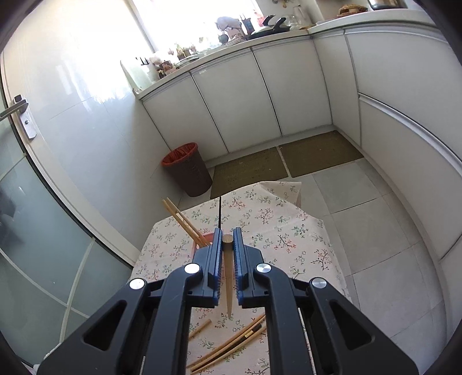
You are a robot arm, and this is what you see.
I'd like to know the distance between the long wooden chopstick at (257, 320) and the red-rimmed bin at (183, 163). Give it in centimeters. About 90.4 cm
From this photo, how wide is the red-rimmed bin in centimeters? About 22.7 cm
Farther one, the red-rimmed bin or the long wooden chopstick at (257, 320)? The red-rimmed bin
